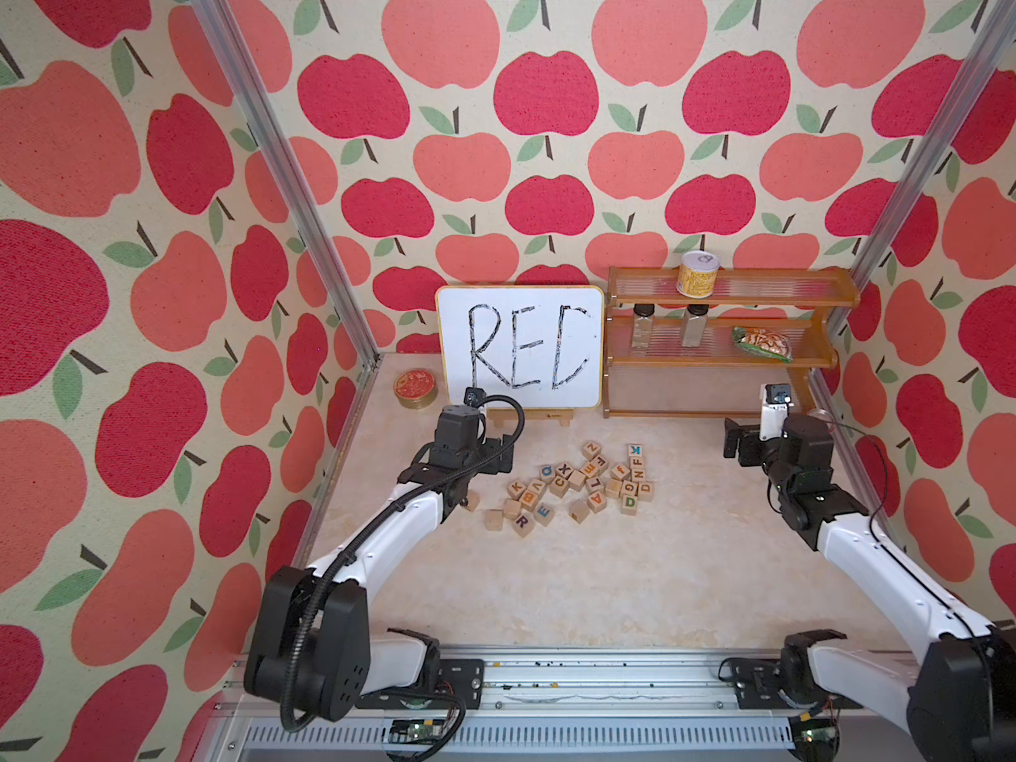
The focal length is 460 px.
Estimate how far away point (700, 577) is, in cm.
87.0
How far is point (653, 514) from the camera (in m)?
0.946
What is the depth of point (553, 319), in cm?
97.0
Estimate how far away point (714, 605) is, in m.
0.834
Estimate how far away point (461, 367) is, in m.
1.014
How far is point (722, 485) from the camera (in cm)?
98.9
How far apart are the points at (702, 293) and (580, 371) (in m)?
0.297
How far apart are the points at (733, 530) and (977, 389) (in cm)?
47.4
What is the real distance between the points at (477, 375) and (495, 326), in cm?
12.3
